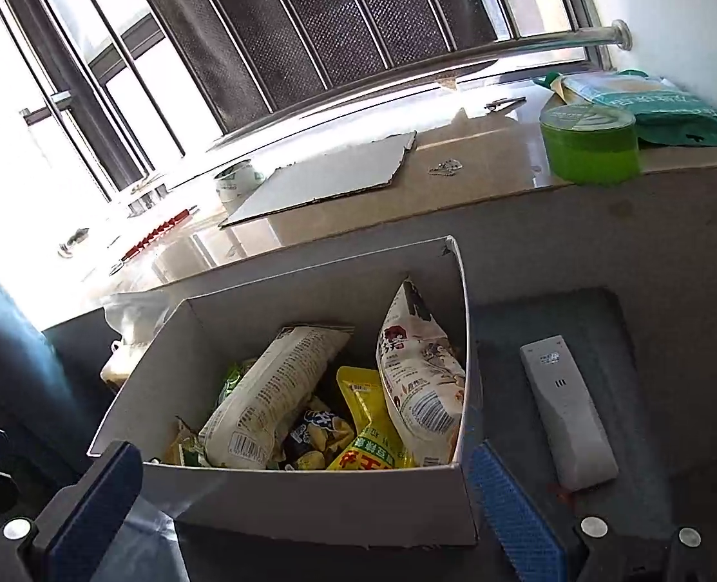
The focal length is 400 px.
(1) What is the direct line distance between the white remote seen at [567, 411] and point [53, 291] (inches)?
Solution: 33.8 inches.
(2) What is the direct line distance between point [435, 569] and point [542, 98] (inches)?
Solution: 26.4 inches.
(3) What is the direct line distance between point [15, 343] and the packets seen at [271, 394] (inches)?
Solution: 21.0 inches.
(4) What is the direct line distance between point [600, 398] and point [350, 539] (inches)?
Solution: 8.9 inches.
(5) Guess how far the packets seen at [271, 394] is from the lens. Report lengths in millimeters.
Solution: 286 millimeters.
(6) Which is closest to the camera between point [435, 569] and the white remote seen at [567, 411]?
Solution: Point [435, 569].
